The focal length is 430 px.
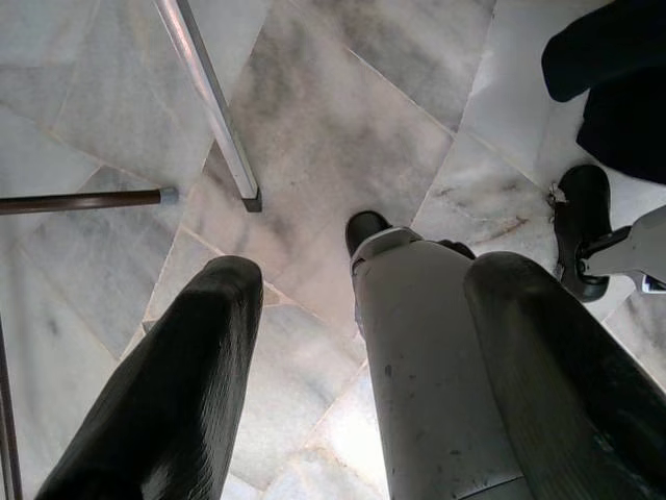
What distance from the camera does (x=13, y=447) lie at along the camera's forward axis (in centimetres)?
56.1

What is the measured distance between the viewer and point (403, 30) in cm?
56.1

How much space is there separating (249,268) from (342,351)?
55.9cm

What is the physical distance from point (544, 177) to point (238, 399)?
0.600 meters

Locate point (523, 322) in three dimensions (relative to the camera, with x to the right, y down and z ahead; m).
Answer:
(0.033, 0.013, 0.076)

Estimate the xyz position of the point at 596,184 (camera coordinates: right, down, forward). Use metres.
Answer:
(0.344, -0.090, 0.565)

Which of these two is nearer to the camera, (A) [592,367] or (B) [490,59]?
(A) [592,367]

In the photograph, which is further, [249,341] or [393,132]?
[393,132]

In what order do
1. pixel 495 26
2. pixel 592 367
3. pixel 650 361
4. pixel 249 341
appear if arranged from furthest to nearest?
pixel 650 361
pixel 495 26
pixel 249 341
pixel 592 367

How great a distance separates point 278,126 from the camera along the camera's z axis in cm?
58.8

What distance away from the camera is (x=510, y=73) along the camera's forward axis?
564mm

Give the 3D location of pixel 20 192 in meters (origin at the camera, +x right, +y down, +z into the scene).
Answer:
(-0.476, -0.089, 0.625)

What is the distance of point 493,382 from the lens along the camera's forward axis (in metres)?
0.089

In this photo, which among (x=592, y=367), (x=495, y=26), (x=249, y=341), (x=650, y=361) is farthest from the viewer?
(x=650, y=361)

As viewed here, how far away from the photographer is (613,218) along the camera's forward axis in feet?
1.939

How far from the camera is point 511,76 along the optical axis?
0.564 meters

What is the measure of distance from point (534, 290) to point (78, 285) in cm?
71.5

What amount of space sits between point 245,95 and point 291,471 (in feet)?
1.892

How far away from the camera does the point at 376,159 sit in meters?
0.590

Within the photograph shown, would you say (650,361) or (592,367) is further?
(650,361)

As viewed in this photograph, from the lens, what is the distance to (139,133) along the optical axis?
601 mm

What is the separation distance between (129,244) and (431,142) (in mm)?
464

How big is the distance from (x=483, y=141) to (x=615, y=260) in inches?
8.85
